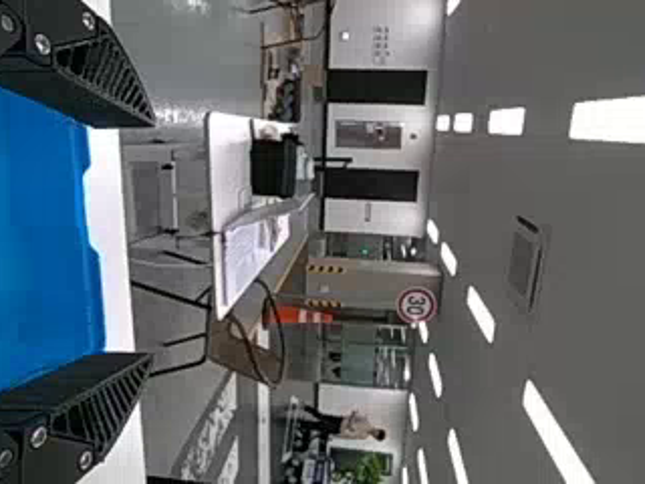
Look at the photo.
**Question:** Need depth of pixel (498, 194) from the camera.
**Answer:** It's about 5.41 metres away.

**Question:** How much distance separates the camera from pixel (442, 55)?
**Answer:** I'd say 9.55 metres.

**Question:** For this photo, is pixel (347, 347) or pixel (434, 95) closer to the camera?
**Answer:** It's pixel (434, 95).

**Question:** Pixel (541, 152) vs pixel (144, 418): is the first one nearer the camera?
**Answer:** No

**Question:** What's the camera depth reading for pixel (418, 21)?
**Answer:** Close to 9.39 metres.

